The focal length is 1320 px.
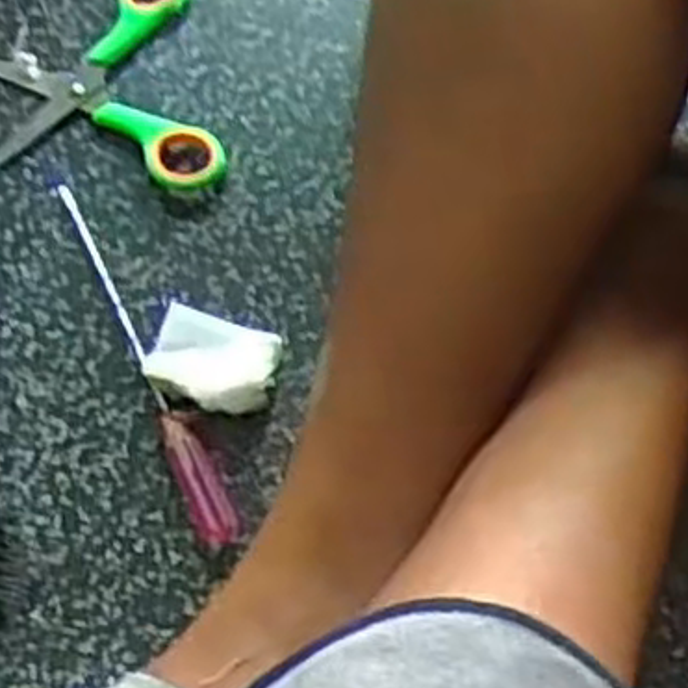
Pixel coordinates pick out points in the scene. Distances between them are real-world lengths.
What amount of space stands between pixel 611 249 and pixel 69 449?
238 millimetres

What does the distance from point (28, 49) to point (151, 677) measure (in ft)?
1.014

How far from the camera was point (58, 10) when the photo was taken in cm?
63.7

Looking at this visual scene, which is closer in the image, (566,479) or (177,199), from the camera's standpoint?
(566,479)

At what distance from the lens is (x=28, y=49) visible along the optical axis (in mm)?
625

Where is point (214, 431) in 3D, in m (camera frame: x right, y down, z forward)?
(-0.055, 0.037, 0.558)

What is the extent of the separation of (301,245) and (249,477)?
0.108m

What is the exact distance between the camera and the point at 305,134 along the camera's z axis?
24.08 inches

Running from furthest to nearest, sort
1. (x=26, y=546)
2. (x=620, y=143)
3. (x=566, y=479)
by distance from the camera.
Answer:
1. (x=26, y=546)
2. (x=620, y=143)
3. (x=566, y=479)

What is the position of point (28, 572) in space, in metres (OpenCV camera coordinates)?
(-0.128, 0.092, 0.533)

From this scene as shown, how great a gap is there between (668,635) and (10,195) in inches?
13.52

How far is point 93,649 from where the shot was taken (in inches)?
20.65

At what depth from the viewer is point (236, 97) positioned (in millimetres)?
619

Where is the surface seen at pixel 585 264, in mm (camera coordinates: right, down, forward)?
(87, -29, 480)

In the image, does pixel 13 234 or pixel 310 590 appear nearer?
pixel 310 590

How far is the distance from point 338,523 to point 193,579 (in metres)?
0.098

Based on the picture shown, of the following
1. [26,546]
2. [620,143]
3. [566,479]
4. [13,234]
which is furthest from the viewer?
[13,234]

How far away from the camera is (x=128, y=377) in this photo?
1.857ft

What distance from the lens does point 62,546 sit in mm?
539

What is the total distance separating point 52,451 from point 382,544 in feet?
0.542

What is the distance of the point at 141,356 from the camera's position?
1.843 feet

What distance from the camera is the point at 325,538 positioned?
464 mm

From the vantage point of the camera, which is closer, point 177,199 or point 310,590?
point 310,590
